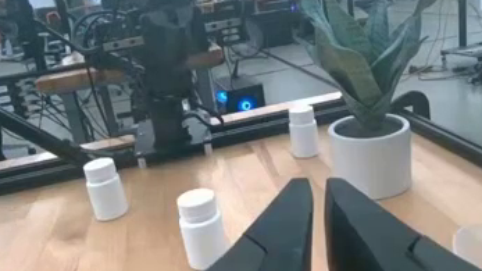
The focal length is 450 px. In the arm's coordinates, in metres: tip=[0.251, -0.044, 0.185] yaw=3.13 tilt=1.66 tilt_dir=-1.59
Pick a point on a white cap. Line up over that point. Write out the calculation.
White cap: pixel (197, 206)
Going straight down, the gripper lands: below the image
Offset right in the image ≈ -0.103 m
Offset up in the image ≈ 0.277 m
Image right, in the arm's axes = (cos(yaw), sin(yaw)) = (cos(3.13), sin(3.13)) = (-1.000, 0.012)
Image up, in the arm's axes = (-sin(yaw), cos(yaw)) = (-0.012, -1.000)
Move = offset right × image right + offset up × image up = -0.103 × (-1.000, 0.012) + 0.277 × (-0.012, -1.000) = (0.100, -0.278) m
New position = tip + move = (0.251, -0.044) + (0.100, -0.278) = (0.351, -0.322) m
Length of the move = √(0.100² + (-0.278)²) = 0.295 m
Lined up already (within 0.02 m)? 0.295 ≥ 0.02, so no
